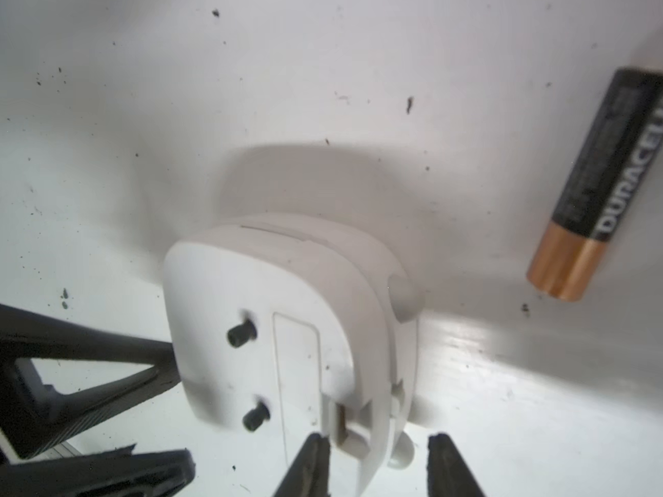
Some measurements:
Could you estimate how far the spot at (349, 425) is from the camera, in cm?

Roughly 10.1 centimeters

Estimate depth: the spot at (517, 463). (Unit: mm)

Roughly 111 millimeters

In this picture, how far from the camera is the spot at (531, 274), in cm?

Roughly 8.4 centimeters

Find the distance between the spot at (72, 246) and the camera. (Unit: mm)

Roughly 276 millimeters

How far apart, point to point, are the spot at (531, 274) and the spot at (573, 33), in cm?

Roughly 5.4 centimeters

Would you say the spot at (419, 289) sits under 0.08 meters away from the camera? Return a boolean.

False

